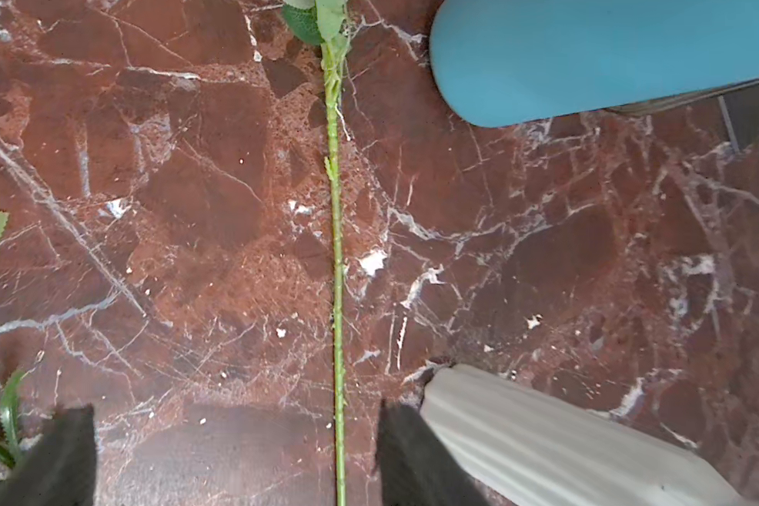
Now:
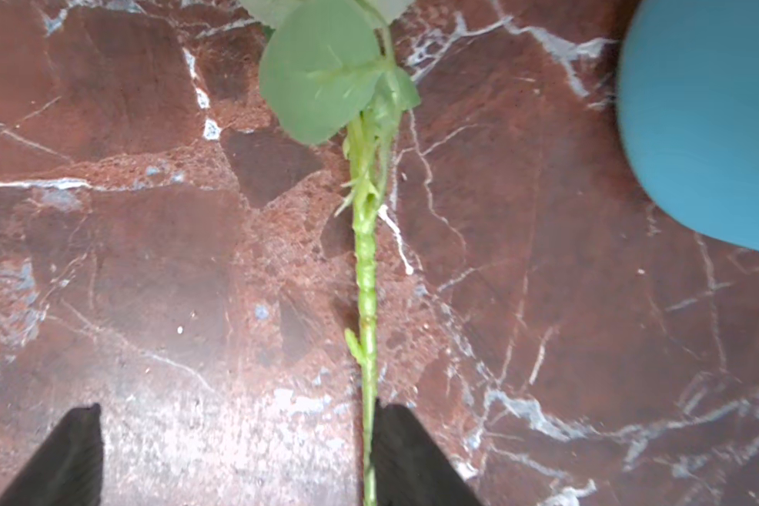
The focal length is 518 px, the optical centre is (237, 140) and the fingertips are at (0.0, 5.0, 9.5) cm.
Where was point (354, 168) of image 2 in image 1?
[328, 74]
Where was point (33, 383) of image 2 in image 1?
[166, 186]
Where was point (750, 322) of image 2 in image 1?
[500, 180]
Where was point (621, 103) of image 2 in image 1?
[433, 64]
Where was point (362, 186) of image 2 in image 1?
[333, 78]
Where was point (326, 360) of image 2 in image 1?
[312, 184]
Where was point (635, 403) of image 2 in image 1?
[455, 221]
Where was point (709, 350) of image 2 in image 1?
[484, 193]
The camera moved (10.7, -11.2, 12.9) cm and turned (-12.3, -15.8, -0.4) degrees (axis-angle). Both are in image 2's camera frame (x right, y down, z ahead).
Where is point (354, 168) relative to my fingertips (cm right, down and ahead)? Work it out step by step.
In image 1: (328, 74)
Lens distortion: small
With the camera's turn undone = (328, 74) rotated by (12.3, 15.8, 0.4) degrees = (499, -56)
Parallax in y = -56 − 168 = -224 px
Pixels from centre = -56 − 140 = -196 px
Depth = (focal length × move down − pixels from centre × move ahead) / parallax = (518 × (-11.2) − (-196) × 12.9) / (-224) = (-5801.6 − (-2528.4)) / (-224) = -3273.2 / (-224) = 14.6 cm
Right of the camera = (x − centre x) × depth / focal length = (354 − 237) × 14.6 / 518 = 3.3 cm
Down from the camera = (y − centre y) × depth / focal length = (168 − 140) × 14.6 / 518 = 0.8 cm
From the fingertips = (right, down, depth) − fingertips = (3.3, 0.8, 14.6) − (0.0, 5.0, 9.5) = (3.3, -4.2, 5.1) cm
Between the fingers? no
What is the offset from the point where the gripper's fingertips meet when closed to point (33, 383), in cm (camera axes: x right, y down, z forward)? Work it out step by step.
In image 1: (166, 186)
Lens distortion: small
With the camera's turn undone = (166, 186) rotated by (12.3, 15.8, 0.4) degrees = (310, 74)
Parallax in y = 74 − 383 = -309 px
Pixels from centre = 74 − 140 = -66 px
Depth = (focal length × move down − pixels from centre × move ahead) / parallax = (518 × (-11.2) − (-66) × 12.9) / (-309) = (-5801.6 − (-851.4)) / (-309) = -4950.2 / (-309) = 16.0 cm
Right of the camera ≈ -6.3 cm
Down from the camera ≈ 7.0 cm
From the fingertips = (right, down, depth) − fingertips = (-6.3, 7.0, 16.0) − (0.0, 5.0, 9.5) = (-6.3, 2.0, 6.5) cm
Between the fingers? no
